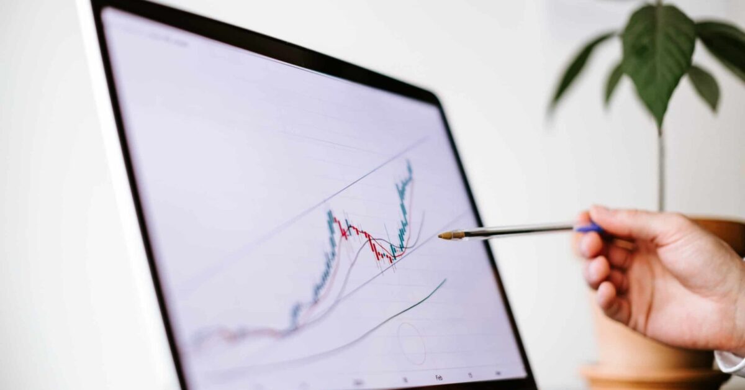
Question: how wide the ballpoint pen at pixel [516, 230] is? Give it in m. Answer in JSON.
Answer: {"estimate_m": 0.007}

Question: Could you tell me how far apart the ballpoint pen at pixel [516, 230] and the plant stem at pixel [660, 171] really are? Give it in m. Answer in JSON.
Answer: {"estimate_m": 0.260}

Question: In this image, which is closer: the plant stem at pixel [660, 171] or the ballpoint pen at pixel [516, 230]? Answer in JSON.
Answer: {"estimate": "ballpoint pen"}

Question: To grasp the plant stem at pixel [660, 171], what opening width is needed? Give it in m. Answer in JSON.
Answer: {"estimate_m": 0.007}

